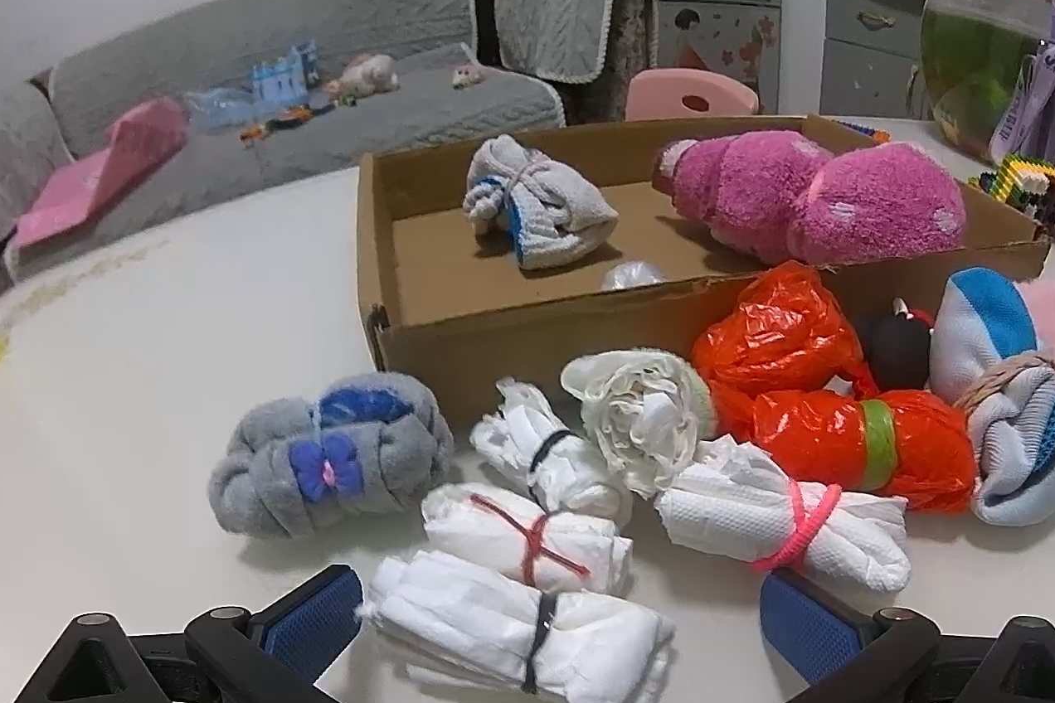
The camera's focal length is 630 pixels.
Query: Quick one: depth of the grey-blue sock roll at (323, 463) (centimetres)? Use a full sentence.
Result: Along the camera's viewing axis, the grey-blue sock roll at (323, 463) is 16.2 cm out.
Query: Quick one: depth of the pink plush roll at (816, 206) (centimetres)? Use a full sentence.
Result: Along the camera's viewing axis, the pink plush roll at (816, 206) is 24.4 cm out.
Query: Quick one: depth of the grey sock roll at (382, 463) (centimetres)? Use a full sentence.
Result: Along the camera's viewing axis, the grey sock roll at (382, 463) is 16.4 cm out.
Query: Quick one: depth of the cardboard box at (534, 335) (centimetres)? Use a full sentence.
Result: Along the camera's viewing axis, the cardboard box at (534, 335) is 18.9 cm out.
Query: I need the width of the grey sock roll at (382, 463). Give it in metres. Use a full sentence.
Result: The physical width of the grey sock roll at (382, 463) comes out to 0.034 m.
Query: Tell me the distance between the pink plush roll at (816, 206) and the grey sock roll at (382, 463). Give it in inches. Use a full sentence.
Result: From the pink plush roll at (816, 206) to the grey sock roll at (382, 463) it is 8.2 in.
